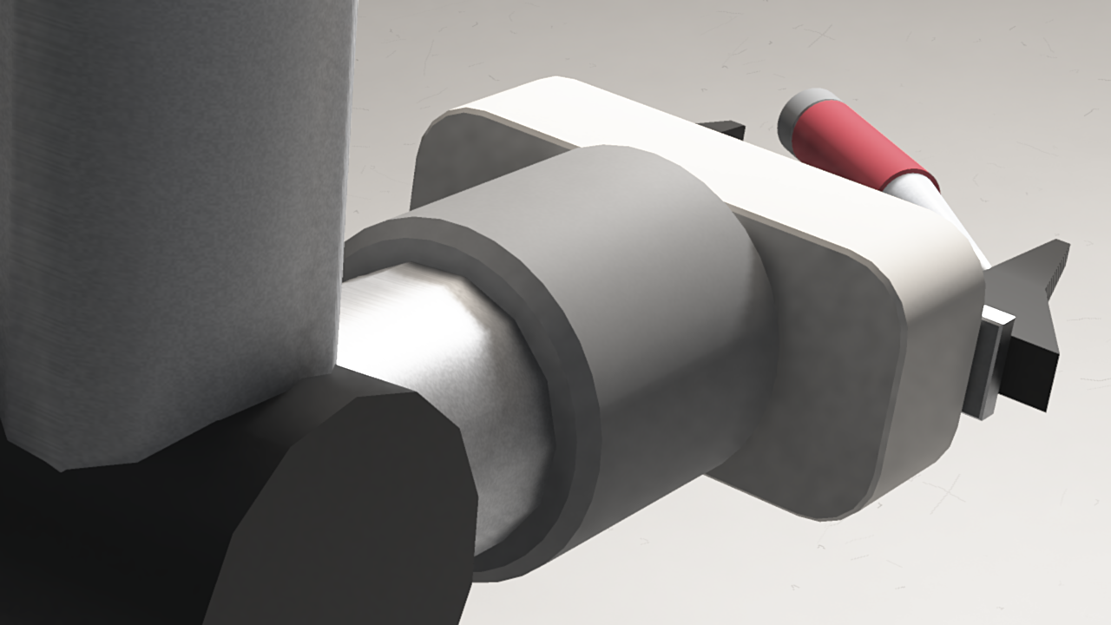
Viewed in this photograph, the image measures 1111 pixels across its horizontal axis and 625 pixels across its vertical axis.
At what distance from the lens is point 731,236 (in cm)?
52.3

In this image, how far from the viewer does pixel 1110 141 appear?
4.630ft

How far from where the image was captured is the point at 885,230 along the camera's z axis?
1.743 feet

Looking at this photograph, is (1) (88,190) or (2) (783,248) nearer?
(1) (88,190)

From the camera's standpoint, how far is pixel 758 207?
0.53 meters

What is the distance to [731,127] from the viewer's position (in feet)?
2.11

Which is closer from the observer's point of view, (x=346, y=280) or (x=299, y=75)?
(x=299, y=75)

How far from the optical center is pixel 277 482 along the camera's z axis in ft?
1.33

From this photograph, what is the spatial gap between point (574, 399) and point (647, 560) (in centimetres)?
64.9

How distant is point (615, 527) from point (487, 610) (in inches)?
2.85

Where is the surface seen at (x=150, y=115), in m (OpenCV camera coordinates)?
(-0.055, -0.027, 0.394)

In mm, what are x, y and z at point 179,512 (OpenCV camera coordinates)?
(-52, 28, 404)

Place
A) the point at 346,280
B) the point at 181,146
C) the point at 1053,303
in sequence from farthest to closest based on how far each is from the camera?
the point at 1053,303
the point at 346,280
the point at 181,146

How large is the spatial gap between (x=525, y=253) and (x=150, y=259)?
10.0 centimetres

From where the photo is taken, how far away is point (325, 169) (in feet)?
1.35

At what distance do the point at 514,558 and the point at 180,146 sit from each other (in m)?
0.13

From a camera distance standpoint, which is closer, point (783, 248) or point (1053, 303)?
point (783, 248)

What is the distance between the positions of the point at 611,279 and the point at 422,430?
73 millimetres

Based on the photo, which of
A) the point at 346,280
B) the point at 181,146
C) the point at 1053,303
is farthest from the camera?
the point at 1053,303

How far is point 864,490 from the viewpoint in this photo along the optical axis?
1.742 feet

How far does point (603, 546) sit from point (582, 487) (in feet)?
2.13

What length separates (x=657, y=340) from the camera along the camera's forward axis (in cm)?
49.8

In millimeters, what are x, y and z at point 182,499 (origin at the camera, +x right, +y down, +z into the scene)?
(-52, 26, 405)
